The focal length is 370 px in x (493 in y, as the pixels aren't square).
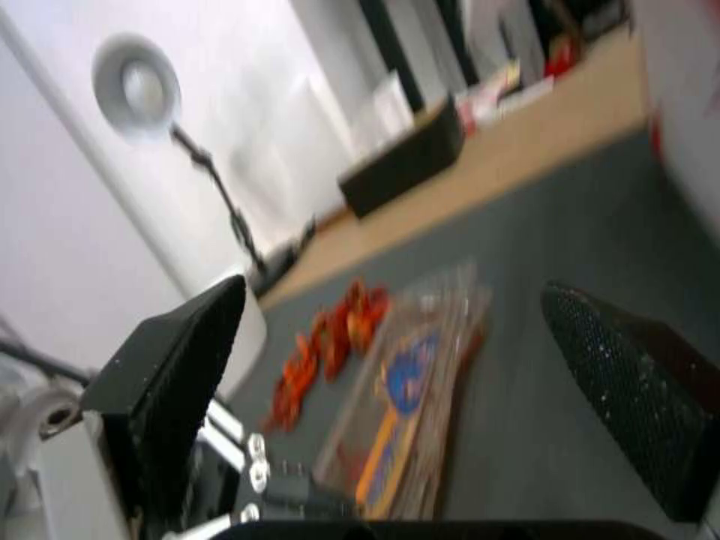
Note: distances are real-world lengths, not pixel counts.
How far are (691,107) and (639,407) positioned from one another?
0.485ft

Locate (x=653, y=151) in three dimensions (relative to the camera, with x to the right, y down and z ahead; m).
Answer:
(0.271, -0.084, 0.335)

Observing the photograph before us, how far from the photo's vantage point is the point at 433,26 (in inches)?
47.01

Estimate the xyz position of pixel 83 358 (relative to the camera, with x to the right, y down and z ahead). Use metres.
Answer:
(-0.843, 0.198, 1.103)

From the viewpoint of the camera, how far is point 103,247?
1.177 m

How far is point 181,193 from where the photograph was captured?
43.81 inches

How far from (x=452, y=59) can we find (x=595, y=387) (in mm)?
1301

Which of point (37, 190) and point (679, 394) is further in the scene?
point (37, 190)

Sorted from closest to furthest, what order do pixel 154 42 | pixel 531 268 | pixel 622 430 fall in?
pixel 622 430 < pixel 531 268 < pixel 154 42

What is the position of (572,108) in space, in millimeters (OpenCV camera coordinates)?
(294, -170, 504)

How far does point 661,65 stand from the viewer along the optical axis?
0.182 metres

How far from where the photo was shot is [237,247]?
112.2cm

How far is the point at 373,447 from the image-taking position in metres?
0.270

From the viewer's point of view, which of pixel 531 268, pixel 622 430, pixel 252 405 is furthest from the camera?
pixel 252 405

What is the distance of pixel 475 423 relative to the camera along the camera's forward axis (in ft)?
0.851

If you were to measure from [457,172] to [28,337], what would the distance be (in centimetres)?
120.0

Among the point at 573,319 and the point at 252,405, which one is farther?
the point at 252,405

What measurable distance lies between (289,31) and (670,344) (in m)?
0.797

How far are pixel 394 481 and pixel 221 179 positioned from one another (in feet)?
3.058

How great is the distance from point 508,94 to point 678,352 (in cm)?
114.8

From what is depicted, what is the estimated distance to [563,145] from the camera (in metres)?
0.448

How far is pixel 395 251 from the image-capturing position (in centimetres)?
54.5

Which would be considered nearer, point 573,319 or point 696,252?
point 573,319
